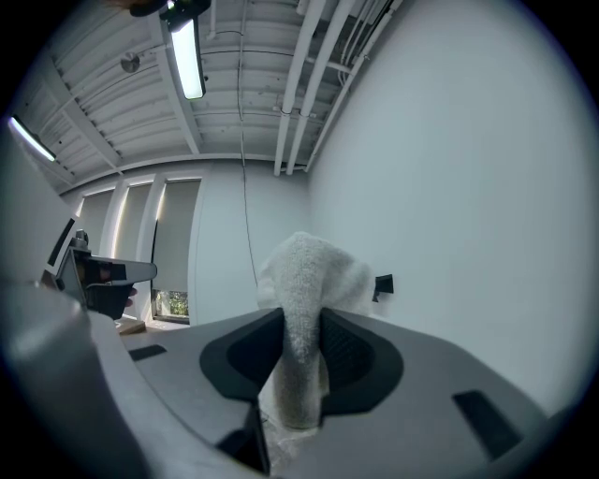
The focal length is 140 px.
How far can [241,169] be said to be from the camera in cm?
179.3

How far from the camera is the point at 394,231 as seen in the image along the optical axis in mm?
628

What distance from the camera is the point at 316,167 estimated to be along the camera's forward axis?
1591 millimetres

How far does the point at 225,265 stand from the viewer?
4.910ft

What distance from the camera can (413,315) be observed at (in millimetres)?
493

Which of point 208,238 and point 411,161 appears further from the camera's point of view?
point 208,238

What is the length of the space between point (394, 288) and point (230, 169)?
2.250 metres

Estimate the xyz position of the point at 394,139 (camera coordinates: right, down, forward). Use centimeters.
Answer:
(46.8, -51.6, 56.1)

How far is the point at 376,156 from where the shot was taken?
70.0 centimetres

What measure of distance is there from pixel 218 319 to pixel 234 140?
225.7cm

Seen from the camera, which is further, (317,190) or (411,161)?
(317,190)

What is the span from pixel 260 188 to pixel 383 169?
154.6cm

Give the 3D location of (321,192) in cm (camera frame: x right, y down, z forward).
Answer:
(19.6, -51.9, 148.3)

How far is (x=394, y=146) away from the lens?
0.569 meters

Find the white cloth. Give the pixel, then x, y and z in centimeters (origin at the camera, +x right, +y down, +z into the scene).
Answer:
[309,291], at (0.4, 3.9, 10.3)

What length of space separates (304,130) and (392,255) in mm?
1780

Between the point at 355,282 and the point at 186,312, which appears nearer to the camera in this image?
the point at 355,282

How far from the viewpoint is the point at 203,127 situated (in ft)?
4.105
